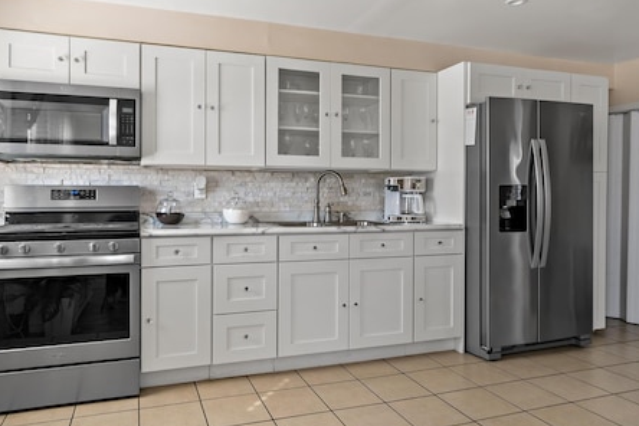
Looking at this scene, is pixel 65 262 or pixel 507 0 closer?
pixel 65 262

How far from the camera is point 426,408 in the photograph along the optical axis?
8.59 ft

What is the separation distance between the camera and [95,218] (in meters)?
3.03

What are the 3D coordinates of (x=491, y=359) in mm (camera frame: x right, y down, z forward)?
(1212, 1035, 3394)

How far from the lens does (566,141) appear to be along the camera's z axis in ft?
11.7

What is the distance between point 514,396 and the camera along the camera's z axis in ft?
9.19

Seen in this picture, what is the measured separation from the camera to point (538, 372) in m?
3.21

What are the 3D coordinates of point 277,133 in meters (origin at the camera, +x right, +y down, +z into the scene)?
(-0.31, -0.58, 3.32)

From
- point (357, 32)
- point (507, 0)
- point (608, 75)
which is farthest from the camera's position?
point (608, 75)

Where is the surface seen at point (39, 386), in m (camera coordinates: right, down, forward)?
(-1.54, 0.95, 2.46)

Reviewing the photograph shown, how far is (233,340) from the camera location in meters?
2.95

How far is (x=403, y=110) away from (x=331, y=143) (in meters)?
0.68

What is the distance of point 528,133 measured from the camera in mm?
3439

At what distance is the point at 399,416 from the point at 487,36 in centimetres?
295

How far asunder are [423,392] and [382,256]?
921 mm

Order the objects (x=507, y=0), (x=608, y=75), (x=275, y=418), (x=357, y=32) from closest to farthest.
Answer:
(x=275, y=418)
(x=507, y=0)
(x=357, y=32)
(x=608, y=75)

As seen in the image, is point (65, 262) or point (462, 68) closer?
point (65, 262)

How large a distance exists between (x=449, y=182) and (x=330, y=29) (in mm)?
1511

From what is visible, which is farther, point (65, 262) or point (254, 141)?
point (254, 141)

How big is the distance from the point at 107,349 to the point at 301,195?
180cm

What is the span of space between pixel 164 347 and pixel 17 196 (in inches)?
54.1

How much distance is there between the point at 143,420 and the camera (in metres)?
2.38

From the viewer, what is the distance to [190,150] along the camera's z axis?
308 centimetres
